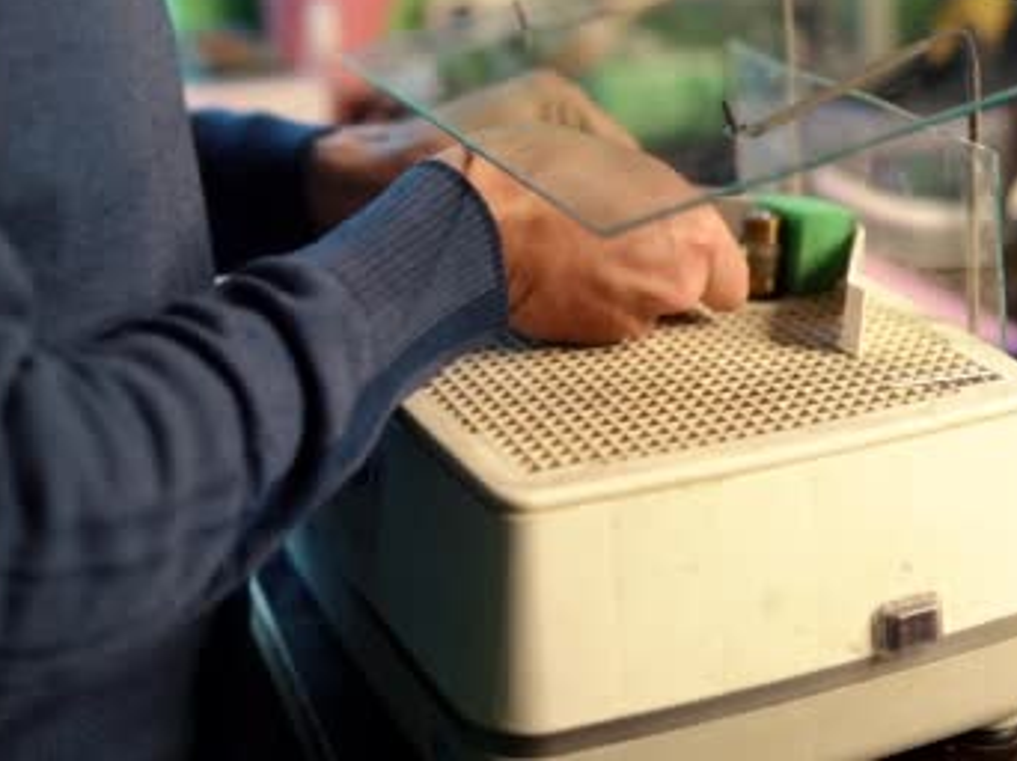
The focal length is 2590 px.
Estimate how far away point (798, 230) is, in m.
0.887
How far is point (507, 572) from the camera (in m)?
0.757
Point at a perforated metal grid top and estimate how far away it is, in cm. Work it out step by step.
Pixel: (694, 384)
Edge pixels: (414, 414), (985, 367)
Apparent span = √((985 - 414)² + (414 - 367)²) = 573 px
True span ≈ 18.1 cm
Distance from the camera = focal length · true span / apparent span = 2590 · 18.1 / 573 = 81.8 cm
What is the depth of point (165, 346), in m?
0.716
